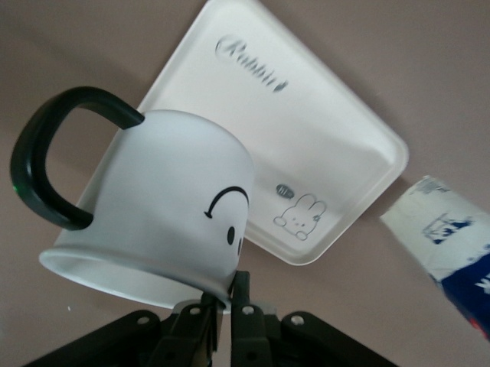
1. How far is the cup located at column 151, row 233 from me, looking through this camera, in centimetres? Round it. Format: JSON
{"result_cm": 11}
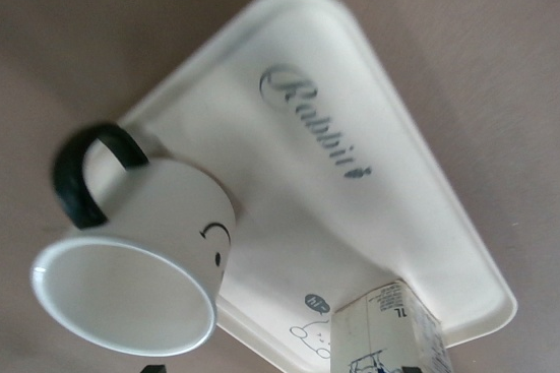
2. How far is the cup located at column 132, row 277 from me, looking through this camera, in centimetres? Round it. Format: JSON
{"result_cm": 26}
